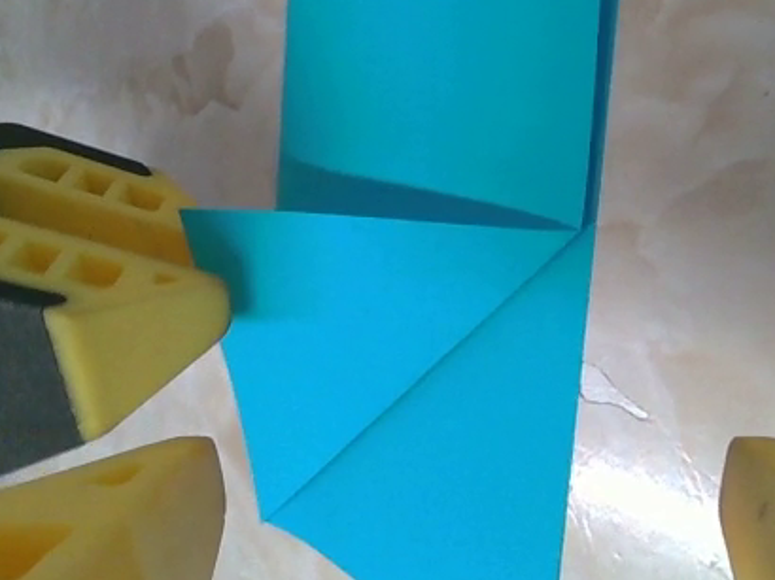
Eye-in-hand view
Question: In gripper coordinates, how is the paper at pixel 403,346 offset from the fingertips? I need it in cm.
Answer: It's 1.5 cm left, 3.1 cm down and 6.7 cm forward in the gripper's frame.

